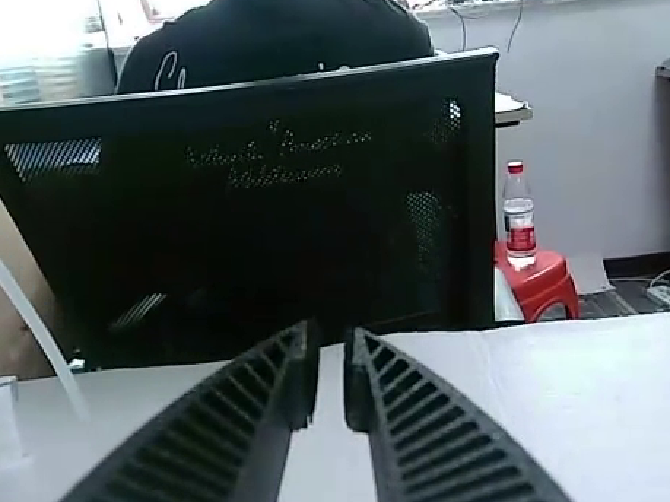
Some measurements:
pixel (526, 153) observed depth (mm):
2331
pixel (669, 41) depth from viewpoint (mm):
2213
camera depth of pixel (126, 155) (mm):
564
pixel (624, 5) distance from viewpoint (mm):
2186
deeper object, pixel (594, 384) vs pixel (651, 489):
pixel (594, 384)
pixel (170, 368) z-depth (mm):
501
